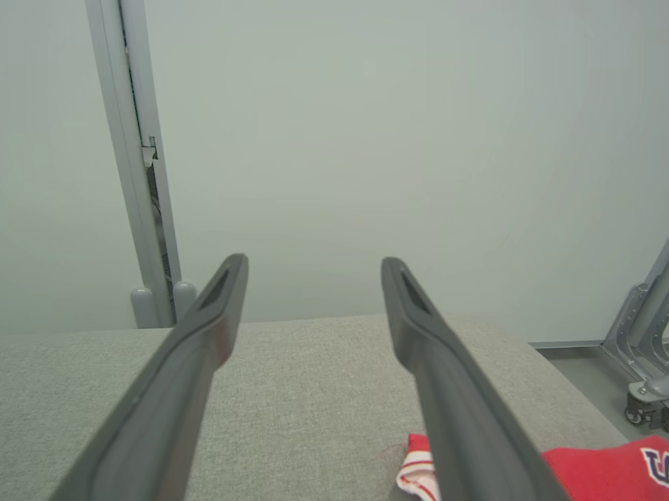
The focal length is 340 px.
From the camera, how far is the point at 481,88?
537mm

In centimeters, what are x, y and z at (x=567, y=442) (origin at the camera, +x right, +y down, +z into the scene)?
(17.3, 14.3, 25.7)

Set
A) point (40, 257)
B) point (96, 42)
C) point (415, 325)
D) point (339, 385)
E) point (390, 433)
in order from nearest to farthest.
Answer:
point (415, 325)
point (390, 433)
point (339, 385)
point (96, 42)
point (40, 257)

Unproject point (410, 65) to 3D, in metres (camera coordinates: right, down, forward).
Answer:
(0.112, -0.278, 0.507)

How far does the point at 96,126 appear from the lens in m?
0.461

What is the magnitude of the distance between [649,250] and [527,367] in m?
0.659

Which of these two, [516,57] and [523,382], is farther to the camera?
[516,57]

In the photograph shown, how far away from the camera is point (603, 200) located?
673 mm

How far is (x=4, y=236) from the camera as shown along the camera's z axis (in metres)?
0.493

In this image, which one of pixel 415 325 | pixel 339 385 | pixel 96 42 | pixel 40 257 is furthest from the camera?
pixel 40 257

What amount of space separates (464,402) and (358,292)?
619mm

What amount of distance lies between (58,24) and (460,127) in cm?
58.9

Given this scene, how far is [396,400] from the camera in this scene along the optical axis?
27.9 cm

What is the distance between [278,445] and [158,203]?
450 millimetres

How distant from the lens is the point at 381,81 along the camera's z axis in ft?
1.676

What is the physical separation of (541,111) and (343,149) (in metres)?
0.334

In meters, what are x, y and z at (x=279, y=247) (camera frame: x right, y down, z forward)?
(-0.101, -0.007, 0.609)

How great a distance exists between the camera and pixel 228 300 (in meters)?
0.084

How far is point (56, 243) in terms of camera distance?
20.29 inches

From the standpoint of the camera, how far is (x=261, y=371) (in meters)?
0.296

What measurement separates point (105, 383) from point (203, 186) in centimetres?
34.6

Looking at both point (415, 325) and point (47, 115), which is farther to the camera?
point (47, 115)

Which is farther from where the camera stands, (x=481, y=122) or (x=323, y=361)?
(x=481, y=122)
